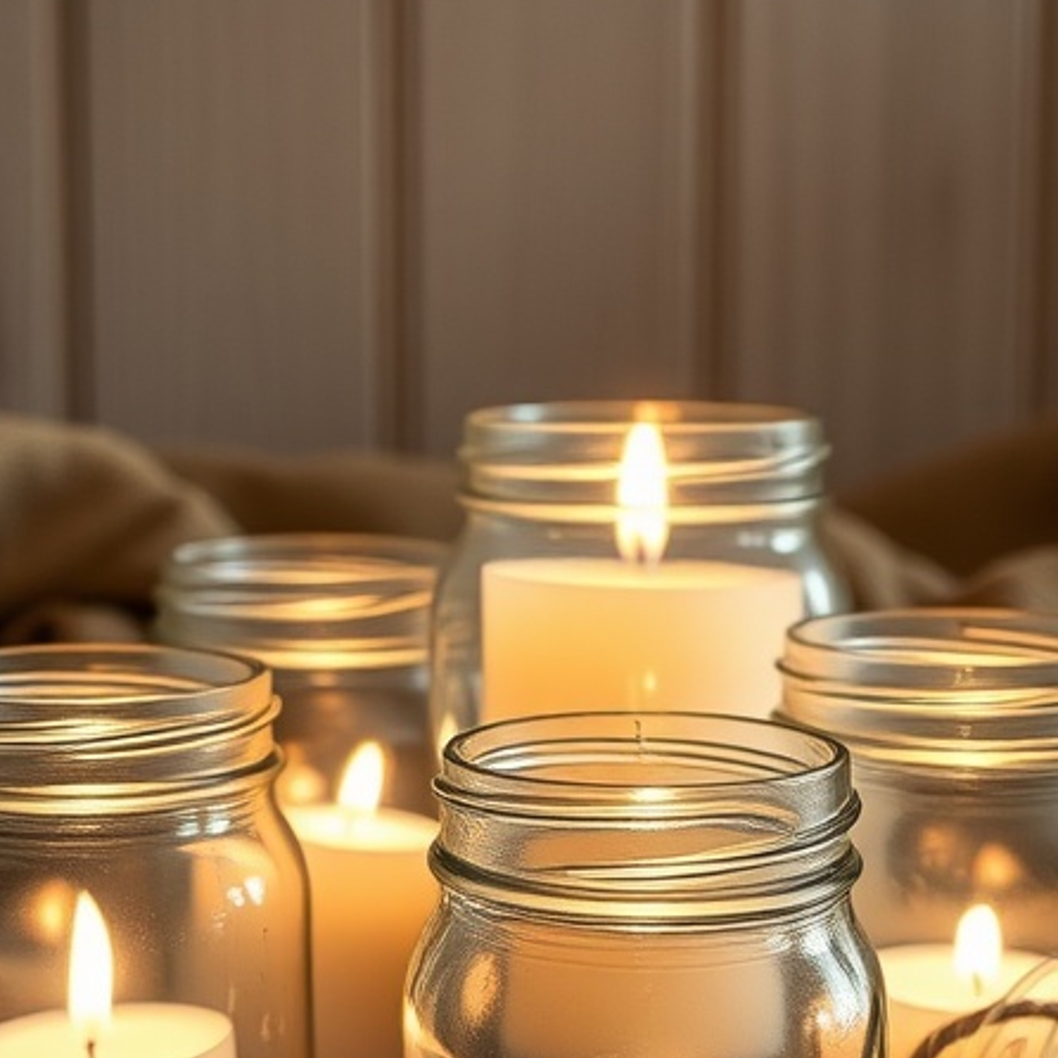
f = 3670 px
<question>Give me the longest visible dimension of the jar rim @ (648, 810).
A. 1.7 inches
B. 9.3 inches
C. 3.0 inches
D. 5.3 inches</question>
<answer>C</answer>
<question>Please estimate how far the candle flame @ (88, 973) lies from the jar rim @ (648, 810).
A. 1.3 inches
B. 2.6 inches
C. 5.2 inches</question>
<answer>C</answer>
